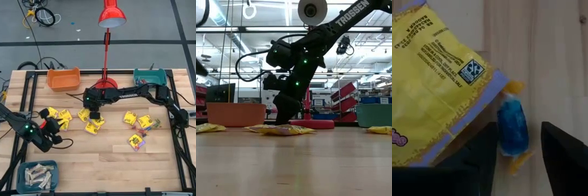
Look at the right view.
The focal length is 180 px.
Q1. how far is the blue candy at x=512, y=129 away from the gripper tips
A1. ~0.2 in.

